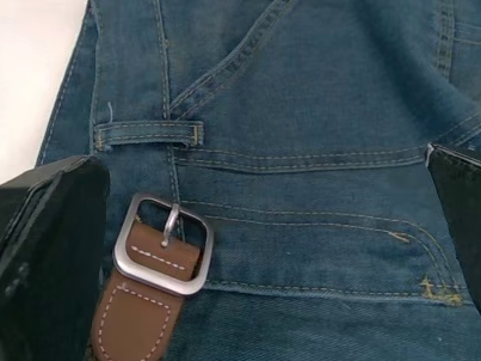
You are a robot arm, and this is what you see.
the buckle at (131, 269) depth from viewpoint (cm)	18.2
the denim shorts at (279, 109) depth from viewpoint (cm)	26.1
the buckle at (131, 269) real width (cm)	3.9
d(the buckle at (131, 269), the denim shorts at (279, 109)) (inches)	4.7
